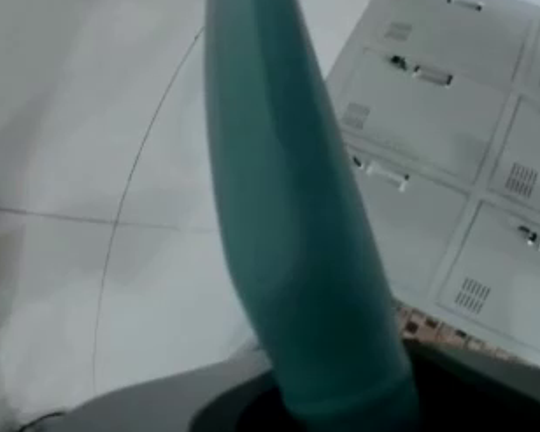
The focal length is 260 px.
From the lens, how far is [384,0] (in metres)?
0.581

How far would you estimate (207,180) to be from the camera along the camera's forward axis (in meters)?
0.539

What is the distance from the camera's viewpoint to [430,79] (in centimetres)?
49.7

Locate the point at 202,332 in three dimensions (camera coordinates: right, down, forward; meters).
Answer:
(-0.193, 0.308, 0.712)

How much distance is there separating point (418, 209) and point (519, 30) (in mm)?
546

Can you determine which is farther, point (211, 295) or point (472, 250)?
point (211, 295)

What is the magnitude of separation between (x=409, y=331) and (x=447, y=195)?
595 mm

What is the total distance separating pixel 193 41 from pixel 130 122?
0.155m

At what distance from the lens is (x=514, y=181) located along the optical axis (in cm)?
37.8

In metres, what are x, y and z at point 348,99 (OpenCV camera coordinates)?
(0.179, -0.294, 0.608)

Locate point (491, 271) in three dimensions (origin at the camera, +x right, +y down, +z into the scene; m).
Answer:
(0.428, 0.115, 0.391)

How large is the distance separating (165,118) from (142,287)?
309 millimetres

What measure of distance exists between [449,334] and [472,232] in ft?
1.737

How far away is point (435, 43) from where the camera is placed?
0.495 m

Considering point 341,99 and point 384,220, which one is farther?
point 341,99

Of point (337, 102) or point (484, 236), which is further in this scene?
point (337, 102)

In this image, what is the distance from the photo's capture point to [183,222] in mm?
537

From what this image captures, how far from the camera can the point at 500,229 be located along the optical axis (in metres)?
0.389

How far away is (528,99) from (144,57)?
0.732 metres

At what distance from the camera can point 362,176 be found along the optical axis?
570mm

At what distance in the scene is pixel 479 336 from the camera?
38.9 cm
